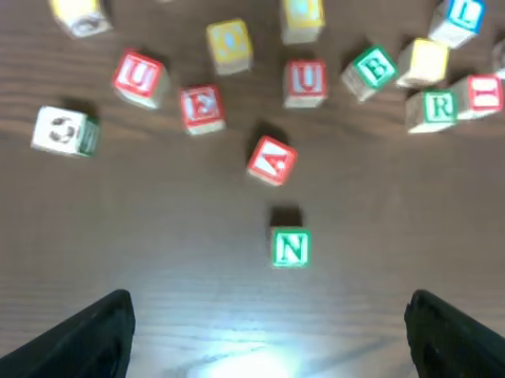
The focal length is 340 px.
Input: If a plate must go to the right of both the green-lettered cube at x=371, y=71 and the patterned cube at x=226, y=33 in the image, which one must it go beside, the patterned cube at x=226, y=33 or the green-lettered cube at x=371, y=71?
Output: the green-lettered cube
Input: If a tape measure were stretched from the patterned cube at x=226, y=33 to the green-lettered cube at x=371, y=71, which way would it unroll in the image, left or right?
Output: right
